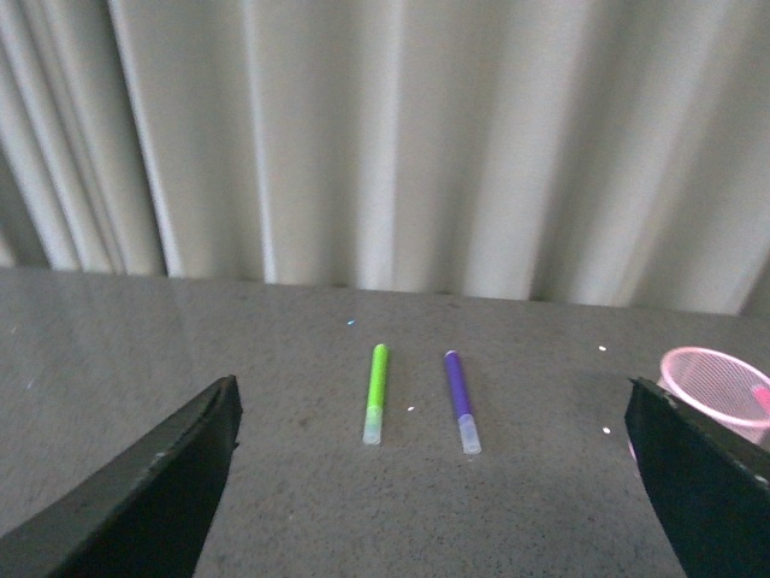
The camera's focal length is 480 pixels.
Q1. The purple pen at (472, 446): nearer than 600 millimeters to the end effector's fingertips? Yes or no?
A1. Yes

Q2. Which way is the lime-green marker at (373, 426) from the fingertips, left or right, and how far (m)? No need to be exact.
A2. 0.02 meters to the left to line up with the lime-green marker at (373, 426).

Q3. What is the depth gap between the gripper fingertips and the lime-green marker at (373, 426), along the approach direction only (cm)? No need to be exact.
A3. 25 centimeters more.

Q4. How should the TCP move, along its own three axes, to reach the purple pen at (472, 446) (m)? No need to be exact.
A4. In the gripper's frame, the offset from the fingertips to the purple pen at (472, 446) is 0.07 meters to the right, 0.27 meters down and 0.23 meters forward.

